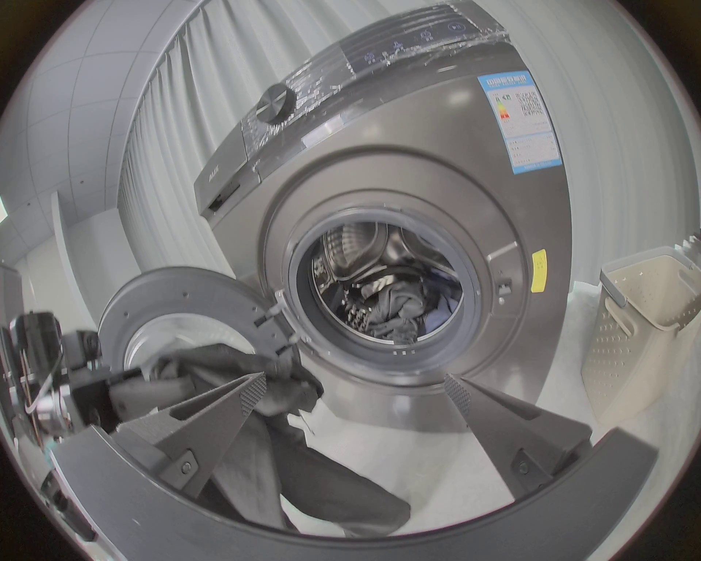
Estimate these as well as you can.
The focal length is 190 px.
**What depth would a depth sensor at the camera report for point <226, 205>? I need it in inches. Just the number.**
12.2

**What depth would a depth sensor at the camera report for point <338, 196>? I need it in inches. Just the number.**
9.5

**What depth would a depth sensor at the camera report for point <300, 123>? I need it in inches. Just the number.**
7.6

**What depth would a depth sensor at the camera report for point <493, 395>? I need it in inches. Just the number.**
2.4

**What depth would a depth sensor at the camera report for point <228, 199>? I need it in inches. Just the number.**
11.8

